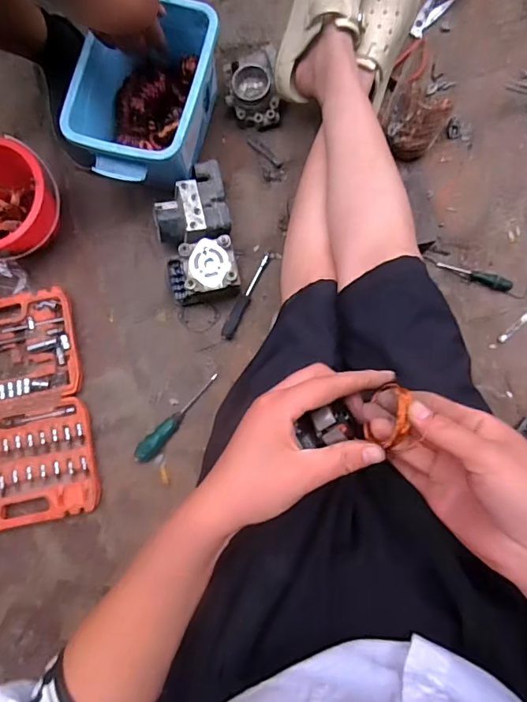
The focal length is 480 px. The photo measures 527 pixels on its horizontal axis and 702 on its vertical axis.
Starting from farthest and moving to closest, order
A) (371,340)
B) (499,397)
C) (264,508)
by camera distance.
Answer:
(499,397) > (371,340) > (264,508)

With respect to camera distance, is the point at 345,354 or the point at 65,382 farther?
the point at 65,382

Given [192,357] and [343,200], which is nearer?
[343,200]

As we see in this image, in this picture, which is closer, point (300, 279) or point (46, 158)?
point (300, 279)

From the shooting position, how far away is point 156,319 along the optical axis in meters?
0.826

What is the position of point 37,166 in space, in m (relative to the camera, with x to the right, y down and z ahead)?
(-0.348, -0.285, 0.732)

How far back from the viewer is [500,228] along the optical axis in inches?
31.08

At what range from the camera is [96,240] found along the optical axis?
0.846 meters

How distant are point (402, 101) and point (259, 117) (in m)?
0.236

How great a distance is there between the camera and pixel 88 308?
2.746 ft

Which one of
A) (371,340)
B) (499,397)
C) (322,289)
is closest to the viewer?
(371,340)

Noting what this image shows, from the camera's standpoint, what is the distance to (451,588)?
0.382 m

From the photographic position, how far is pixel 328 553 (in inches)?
16.11

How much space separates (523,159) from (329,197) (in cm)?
38.7

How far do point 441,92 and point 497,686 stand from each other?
2.461 feet

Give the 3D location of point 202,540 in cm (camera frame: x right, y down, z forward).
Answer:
(-4.0, 12.3, 30.8)

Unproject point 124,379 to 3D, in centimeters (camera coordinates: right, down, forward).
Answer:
(-24.1, 5.0, 82.4)

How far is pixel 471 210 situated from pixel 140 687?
0.787 meters

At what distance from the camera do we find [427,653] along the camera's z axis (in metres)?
0.313

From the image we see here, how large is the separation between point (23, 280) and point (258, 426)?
2.290 feet

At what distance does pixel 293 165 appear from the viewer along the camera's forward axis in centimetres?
82.5

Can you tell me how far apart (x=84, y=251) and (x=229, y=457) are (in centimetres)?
65.7

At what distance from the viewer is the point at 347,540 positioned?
423 millimetres
